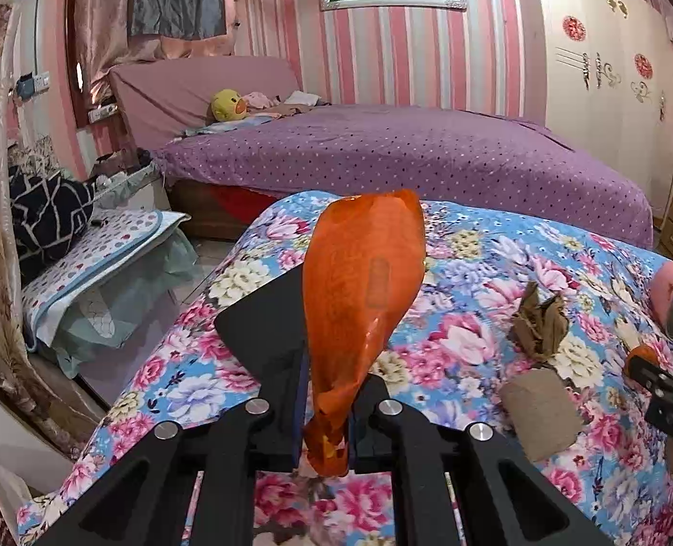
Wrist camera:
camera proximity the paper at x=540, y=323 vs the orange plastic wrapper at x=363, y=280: orange plastic wrapper
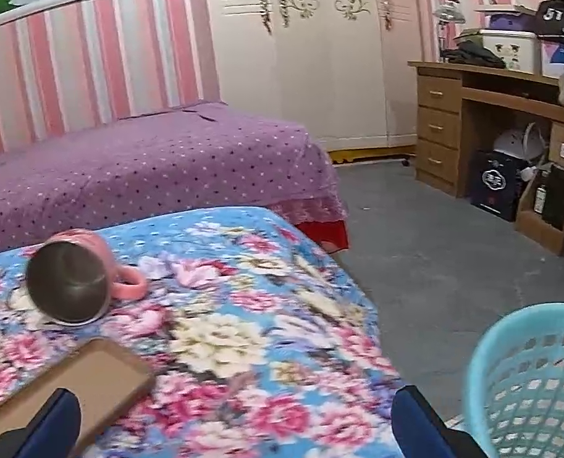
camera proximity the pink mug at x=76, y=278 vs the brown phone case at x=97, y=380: brown phone case
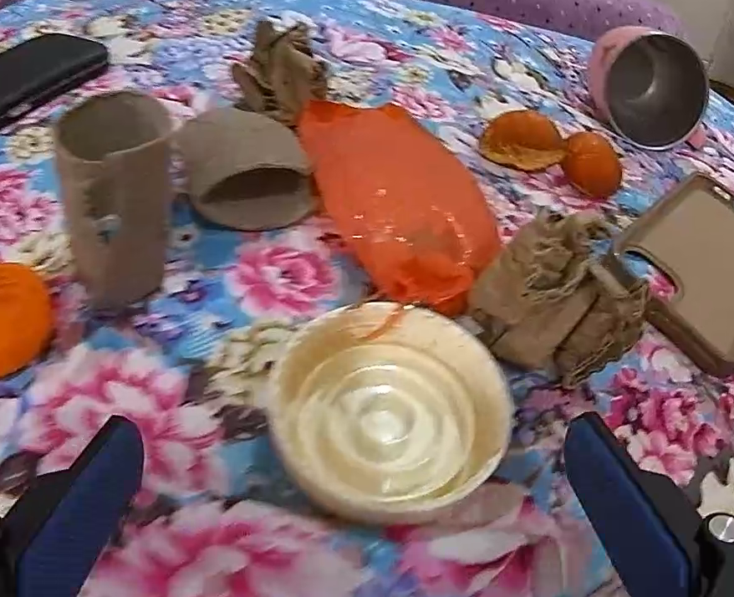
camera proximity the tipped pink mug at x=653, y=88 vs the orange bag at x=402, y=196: orange bag
